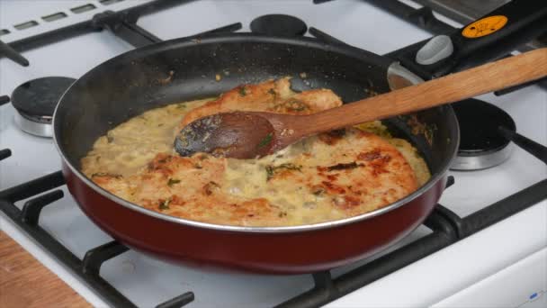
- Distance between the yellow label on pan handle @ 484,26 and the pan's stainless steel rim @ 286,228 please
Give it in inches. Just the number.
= 12.4
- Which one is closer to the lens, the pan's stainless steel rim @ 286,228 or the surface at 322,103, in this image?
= pan's stainless steel rim @ 286,228
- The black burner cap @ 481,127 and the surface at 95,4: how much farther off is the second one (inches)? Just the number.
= 7.7
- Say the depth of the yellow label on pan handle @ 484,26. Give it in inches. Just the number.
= 39.9
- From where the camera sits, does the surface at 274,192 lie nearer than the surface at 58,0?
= Yep
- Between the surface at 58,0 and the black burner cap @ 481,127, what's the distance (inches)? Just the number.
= 17.0
